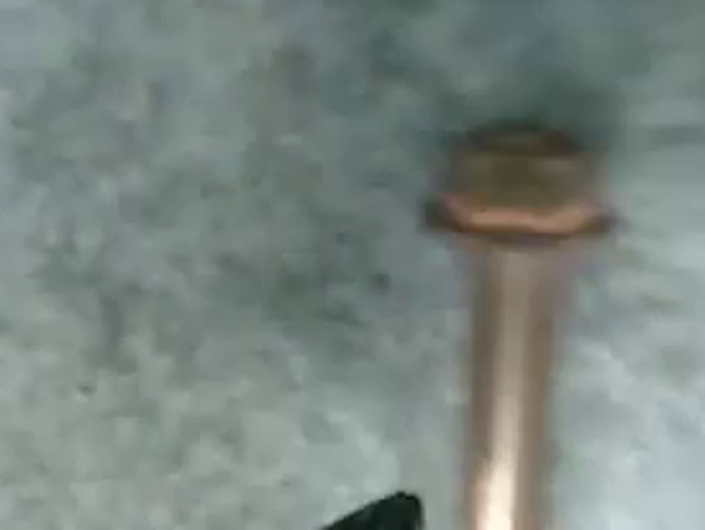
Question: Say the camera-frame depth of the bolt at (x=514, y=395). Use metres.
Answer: 0.123 metres.

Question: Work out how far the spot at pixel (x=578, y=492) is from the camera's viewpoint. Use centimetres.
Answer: 13.2 centimetres.

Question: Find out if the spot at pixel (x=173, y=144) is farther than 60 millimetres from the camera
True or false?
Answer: True.

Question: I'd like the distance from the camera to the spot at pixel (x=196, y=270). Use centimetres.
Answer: 12.9 centimetres.

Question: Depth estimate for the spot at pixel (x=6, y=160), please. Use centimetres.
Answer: 12.7 centimetres.

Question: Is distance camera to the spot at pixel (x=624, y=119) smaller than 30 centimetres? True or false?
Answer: True.

